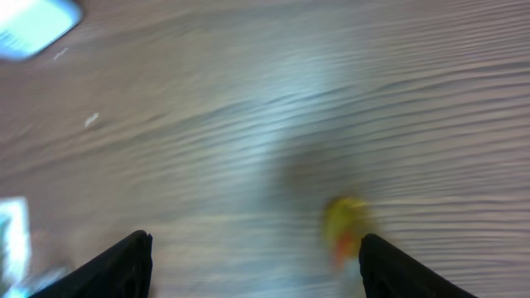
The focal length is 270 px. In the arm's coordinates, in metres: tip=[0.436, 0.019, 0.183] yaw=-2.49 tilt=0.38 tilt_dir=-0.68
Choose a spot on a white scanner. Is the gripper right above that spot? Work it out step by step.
White scanner: pixel (34, 23)
Spot straight below the gripper: (279, 170)
Error right in the picture ~ -0.247 m
Error up in the picture ~ 0.147 m
Picture right, in the arm's axes = (cos(yaw), sin(yaw)) = (cos(-2.49), sin(-2.49)) = (-0.795, -0.606)
Picture up, in the arm's axes = (-sin(yaw), cos(yaw)) = (0.606, -0.795)
Move = error right * picture right + error up * picture up = -0.247 * (-0.795, -0.606) + 0.147 * (0.606, -0.795) = (0.285, 0.033) m
Goal = tip + move = (0.436, 0.019) + (0.285, 0.033) = (0.721, 0.052) m
Distance to move = sqrt(0.285**2 + 0.033**2) = 0.287 m
Lined up (within 0.02 m)? 0.287 >= 0.02, so no
